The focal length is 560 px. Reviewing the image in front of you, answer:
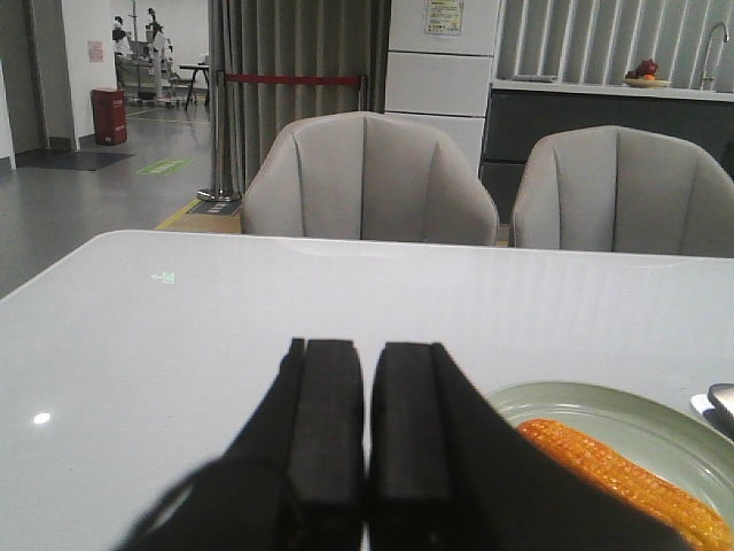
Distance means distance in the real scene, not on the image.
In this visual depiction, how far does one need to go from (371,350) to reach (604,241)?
0.83m

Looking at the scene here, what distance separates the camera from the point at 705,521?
30.7cm

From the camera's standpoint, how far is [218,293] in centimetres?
68.6

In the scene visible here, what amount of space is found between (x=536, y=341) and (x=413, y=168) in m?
0.63

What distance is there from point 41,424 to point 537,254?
701 mm

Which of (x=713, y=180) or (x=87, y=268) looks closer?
(x=87, y=268)

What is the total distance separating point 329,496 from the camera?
7.2 centimetres

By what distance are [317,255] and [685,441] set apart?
0.54 m

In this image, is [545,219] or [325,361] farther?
[545,219]

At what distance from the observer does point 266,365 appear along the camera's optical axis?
20.96 inches

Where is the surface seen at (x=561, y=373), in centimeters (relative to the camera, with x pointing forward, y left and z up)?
(54.1, -18.5, -11.8)

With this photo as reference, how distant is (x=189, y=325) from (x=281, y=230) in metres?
0.52

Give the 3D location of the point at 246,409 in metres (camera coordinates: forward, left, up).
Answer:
(0.465, 0.100, -0.131)

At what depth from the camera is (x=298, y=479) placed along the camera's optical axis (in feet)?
0.24

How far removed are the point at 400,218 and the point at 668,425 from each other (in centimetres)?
78.6

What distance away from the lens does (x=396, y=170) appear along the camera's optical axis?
1.17m

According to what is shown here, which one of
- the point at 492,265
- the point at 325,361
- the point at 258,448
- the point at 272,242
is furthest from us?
the point at 272,242

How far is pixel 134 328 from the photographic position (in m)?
0.59

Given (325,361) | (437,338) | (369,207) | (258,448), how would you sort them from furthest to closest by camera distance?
(369,207) → (437,338) → (325,361) → (258,448)

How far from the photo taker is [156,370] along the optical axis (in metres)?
0.52

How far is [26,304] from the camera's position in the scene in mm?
631

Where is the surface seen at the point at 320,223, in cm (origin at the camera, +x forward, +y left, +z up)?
(116.4, 9.8, 5.5)

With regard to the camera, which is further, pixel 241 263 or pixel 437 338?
pixel 241 263
